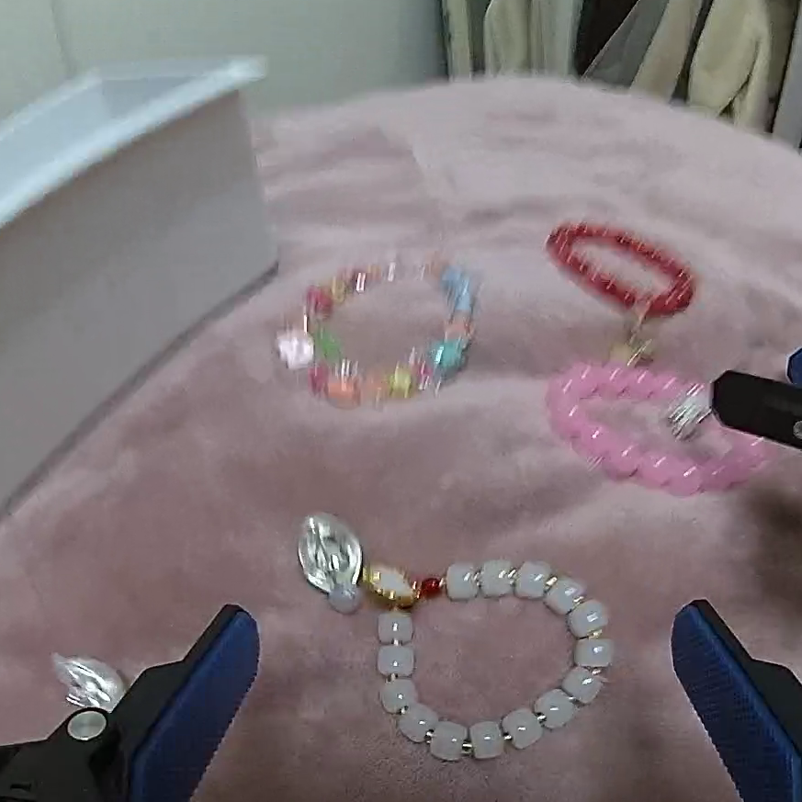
Grasp planning: width of the small silver shell-shaped charm at pixel (x=329, y=552)? Measure in cm. Write numbers in words.
two centimetres
In this picture, how far from the camera is the small silver shell-shaped charm at pixel (x=329, y=552)? Measure in cm. Write numbers in words.
sixteen centimetres
